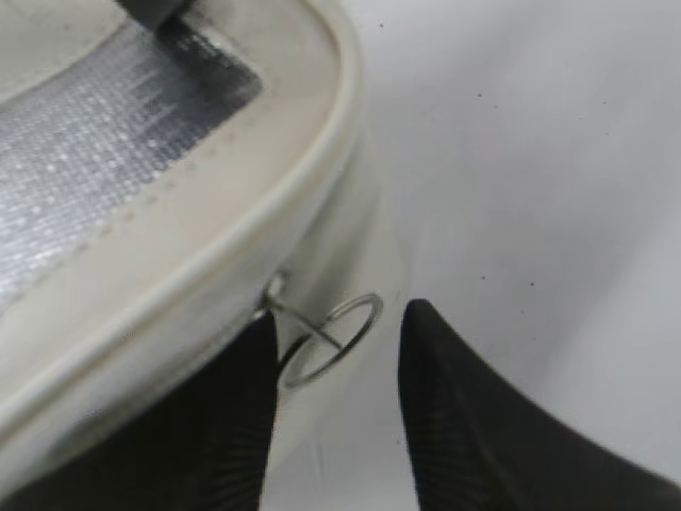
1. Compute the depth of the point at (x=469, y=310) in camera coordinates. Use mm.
189
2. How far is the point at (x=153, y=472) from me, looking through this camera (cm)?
6.2
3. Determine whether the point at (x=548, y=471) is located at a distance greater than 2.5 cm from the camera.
yep
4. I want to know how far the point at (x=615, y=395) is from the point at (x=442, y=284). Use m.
0.066
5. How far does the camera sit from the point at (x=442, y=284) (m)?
0.194
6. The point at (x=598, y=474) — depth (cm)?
6.0
